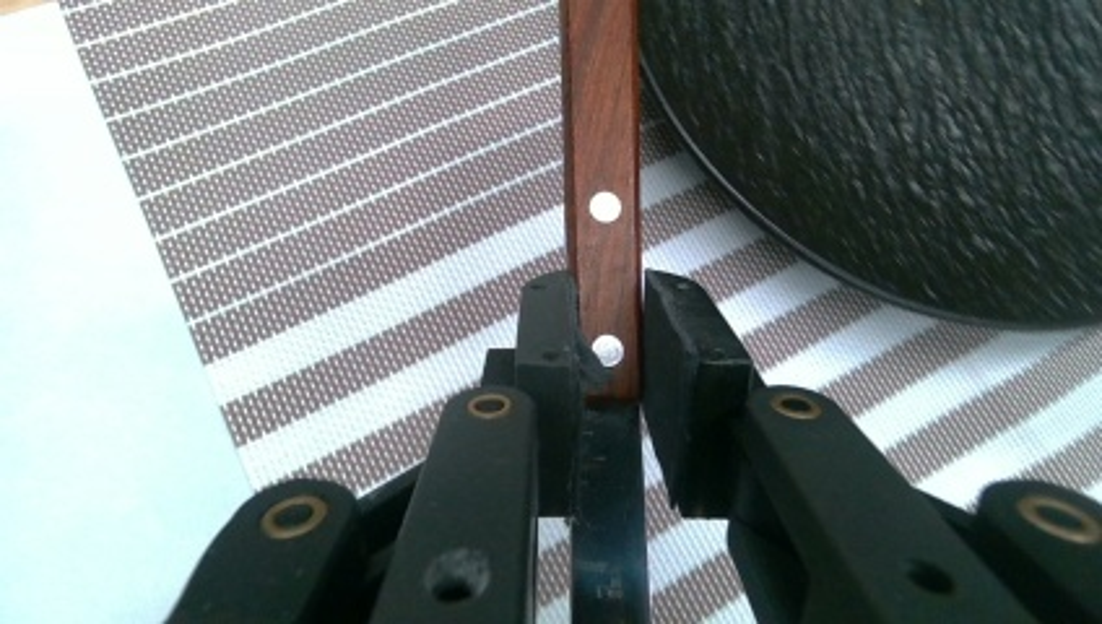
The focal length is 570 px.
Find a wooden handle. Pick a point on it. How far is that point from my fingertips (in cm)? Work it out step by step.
Where the fingertips would meet: at (600, 322), depth ≈ 11.2 cm
Wooden handle: at (614, 128), depth ≈ 10.2 cm
Forward = object depth - fingertip depth = 10.2 - 11.2 = -1.0 cm
Right of the fingertips ≈ 0.2 cm
Down from the fingertips ≈ -3.5 cm
Distance = sqrt(forward^2 + right^2 + down^2) = sqrt((-1.0)^2 + 0.2^2 + (-3.5)^2) = 3.6 cm
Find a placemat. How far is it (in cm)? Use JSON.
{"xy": [333, 128], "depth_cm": 16.0}
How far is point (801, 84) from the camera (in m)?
0.166
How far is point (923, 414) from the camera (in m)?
0.156
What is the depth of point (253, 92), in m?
0.161
